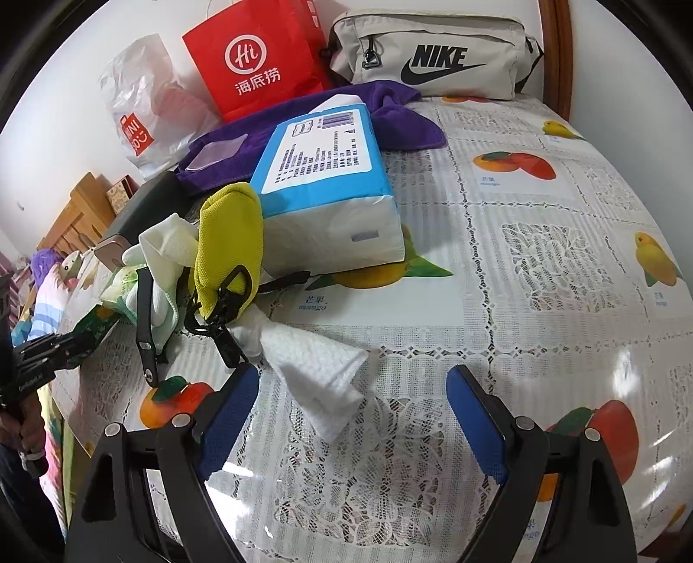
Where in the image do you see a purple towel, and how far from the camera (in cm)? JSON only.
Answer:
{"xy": [389, 108], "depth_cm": 22.3}

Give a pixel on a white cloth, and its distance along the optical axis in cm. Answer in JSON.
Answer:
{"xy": [166, 247], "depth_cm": 13.5}

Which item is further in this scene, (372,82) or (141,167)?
(141,167)

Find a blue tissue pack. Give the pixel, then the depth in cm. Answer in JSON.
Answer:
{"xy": [328, 190], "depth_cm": 12.7}

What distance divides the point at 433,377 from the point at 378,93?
32.2cm

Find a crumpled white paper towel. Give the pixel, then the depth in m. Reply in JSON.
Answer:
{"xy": [320, 372], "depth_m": 0.119}

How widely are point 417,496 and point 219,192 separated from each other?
0.542ft

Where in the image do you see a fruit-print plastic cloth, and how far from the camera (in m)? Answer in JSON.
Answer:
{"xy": [542, 242], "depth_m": 0.145}

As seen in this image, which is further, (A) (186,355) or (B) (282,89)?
(B) (282,89)

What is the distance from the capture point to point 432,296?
0.144m

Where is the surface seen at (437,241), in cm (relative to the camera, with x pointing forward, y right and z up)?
(16.5, 5.6, 3.5)

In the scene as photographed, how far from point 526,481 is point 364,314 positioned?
0.379 feet

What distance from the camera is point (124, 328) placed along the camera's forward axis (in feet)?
0.638

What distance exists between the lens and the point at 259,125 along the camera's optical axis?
14.78 inches

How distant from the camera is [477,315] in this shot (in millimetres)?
131

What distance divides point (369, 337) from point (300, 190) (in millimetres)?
85

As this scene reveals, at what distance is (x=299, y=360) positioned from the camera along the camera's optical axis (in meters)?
0.121

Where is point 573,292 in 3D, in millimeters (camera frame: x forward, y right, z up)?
(121, 135, 1)

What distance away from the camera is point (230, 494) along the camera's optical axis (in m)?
0.103

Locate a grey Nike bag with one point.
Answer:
(433,56)

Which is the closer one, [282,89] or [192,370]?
[192,370]

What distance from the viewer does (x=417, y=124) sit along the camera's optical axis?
0.225 meters

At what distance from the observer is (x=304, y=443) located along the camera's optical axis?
0.381ft
